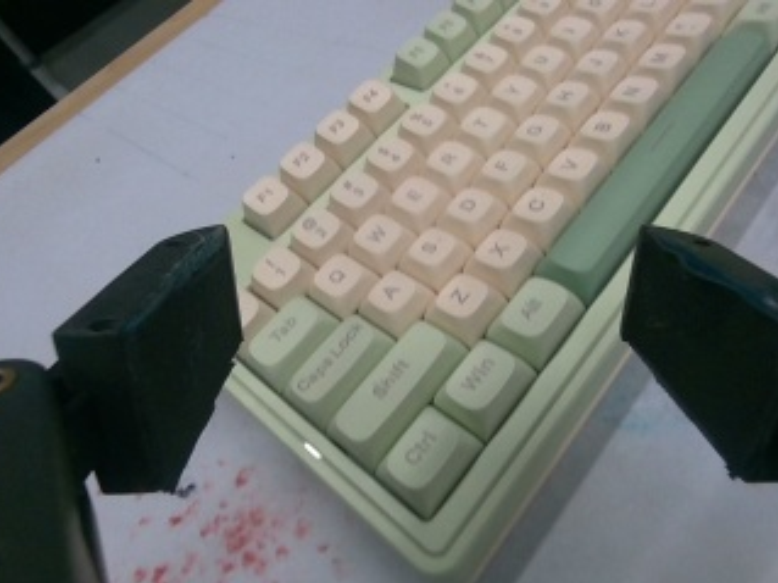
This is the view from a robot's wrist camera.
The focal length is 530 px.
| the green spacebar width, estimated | 1.7 cm |
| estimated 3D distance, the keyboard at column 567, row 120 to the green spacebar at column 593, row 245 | 5.4 cm |
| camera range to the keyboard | 17.9 cm |
